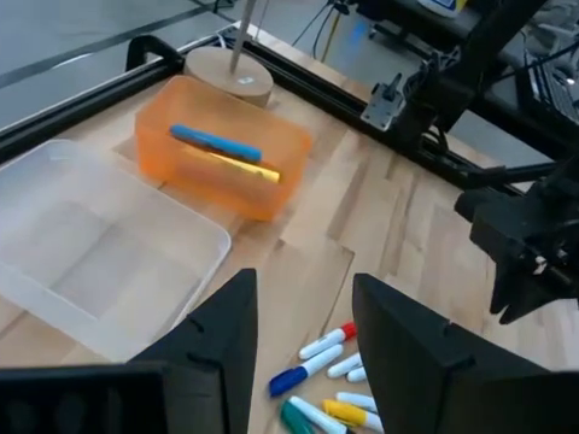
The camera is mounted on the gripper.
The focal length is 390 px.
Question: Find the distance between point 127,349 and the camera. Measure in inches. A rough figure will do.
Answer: About 12 in from the camera.

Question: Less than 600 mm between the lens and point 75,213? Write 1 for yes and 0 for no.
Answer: 1

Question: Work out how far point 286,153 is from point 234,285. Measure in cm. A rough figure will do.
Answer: About 42 cm, straight-line.

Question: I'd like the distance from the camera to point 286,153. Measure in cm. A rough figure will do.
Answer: I'd estimate 50 cm.

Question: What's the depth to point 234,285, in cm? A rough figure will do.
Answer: 9 cm from the camera.

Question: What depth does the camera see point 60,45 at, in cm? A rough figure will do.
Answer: It's about 199 cm away.

